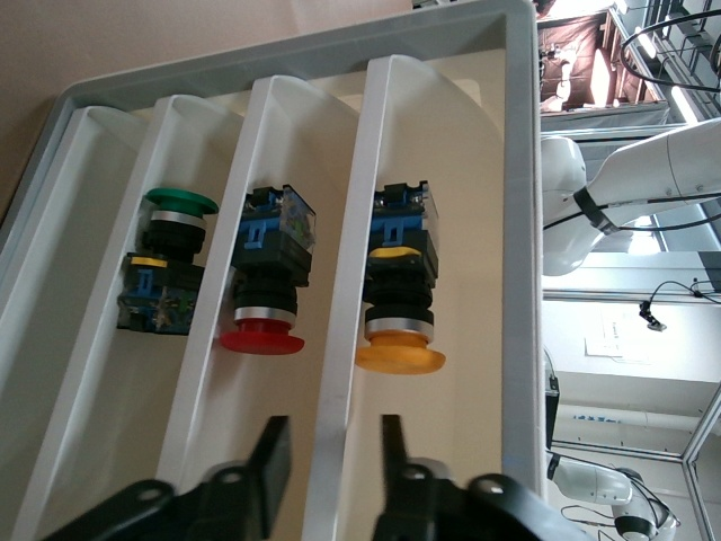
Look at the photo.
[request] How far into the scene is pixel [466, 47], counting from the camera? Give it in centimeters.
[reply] The depth is 20.2 cm.
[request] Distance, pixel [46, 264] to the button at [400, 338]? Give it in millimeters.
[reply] Somewhere around 217 mm.
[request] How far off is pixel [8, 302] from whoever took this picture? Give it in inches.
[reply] I'd say 9.3 in.
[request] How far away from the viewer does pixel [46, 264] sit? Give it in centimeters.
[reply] Pixel [46, 264] sits about 25.2 cm away.
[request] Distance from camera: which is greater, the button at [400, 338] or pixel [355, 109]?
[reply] I think pixel [355, 109].
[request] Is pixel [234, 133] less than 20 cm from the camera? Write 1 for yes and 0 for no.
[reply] 0
